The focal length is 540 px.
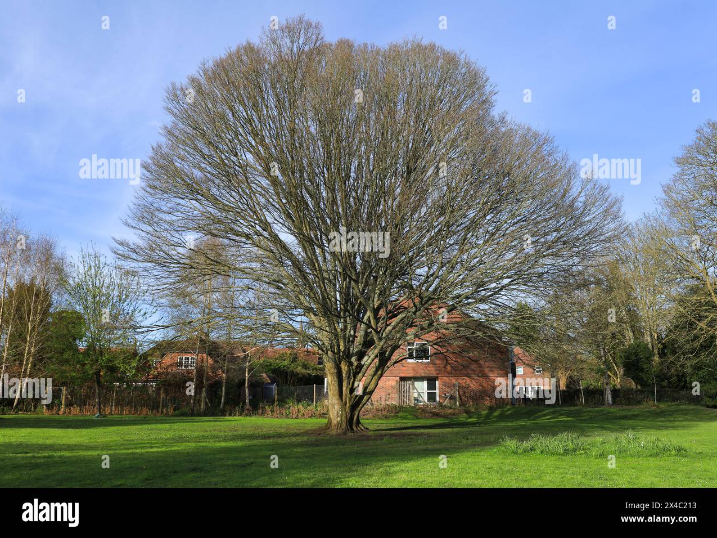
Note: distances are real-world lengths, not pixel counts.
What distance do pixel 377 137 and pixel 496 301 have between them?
6680 mm

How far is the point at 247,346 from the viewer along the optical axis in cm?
1796

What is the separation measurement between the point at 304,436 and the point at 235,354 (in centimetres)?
343

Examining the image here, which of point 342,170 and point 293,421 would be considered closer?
point 342,170

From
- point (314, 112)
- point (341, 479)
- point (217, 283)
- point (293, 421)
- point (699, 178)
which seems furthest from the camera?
point (699, 178)

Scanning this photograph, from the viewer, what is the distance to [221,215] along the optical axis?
17.4m

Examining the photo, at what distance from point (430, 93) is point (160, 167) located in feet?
28.6

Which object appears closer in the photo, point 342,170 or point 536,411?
point 342,170

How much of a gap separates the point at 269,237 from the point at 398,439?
7446 millimetres

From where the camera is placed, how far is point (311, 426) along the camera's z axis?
22.3 meters

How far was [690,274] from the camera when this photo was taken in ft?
108

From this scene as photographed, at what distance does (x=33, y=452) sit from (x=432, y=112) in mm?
13541

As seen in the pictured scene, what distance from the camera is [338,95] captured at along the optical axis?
15321 mm

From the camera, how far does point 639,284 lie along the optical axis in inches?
1594

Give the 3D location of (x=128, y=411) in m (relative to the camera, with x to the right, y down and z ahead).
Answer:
(-13.80, 8.52, 32.33)

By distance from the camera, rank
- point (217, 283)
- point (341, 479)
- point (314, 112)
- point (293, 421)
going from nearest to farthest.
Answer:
point (341, 479), point (314, 112), point (217, 283), point (293, 421)

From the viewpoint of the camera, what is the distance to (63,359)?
28665mm

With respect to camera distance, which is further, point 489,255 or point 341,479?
point 489,255

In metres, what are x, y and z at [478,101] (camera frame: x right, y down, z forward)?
(3.76, -5.25, 16.84)

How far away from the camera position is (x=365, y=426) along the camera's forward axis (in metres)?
23.8

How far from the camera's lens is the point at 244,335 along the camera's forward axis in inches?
670

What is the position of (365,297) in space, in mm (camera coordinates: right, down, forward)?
(224, 945, 17937)

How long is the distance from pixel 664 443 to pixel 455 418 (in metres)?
18.1
